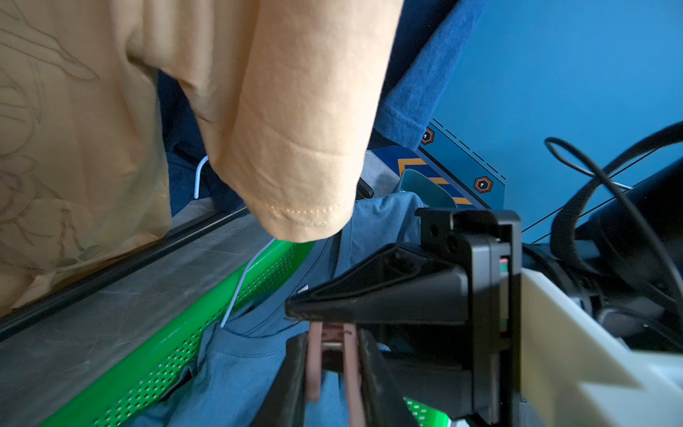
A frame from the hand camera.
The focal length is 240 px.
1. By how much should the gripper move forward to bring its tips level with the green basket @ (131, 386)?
The green basket @ (131, 386) is 0.045 meters ahead.
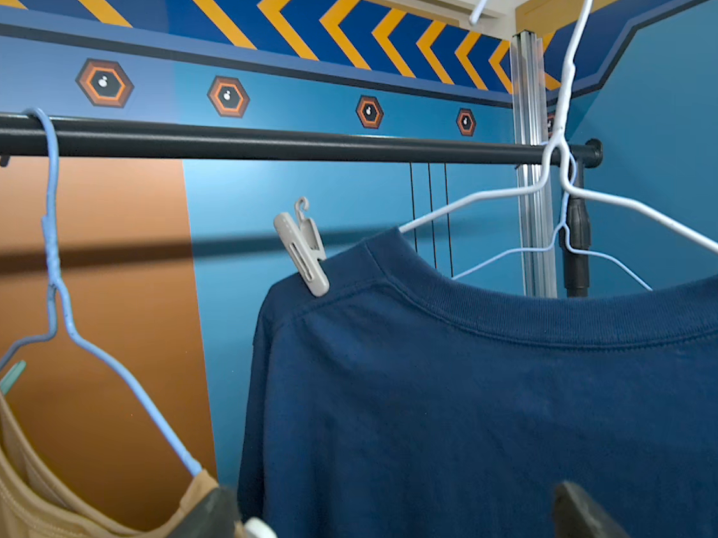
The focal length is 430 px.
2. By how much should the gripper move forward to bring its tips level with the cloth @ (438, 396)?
The cloth @ (438, 396) is 0.127 meters ahead.
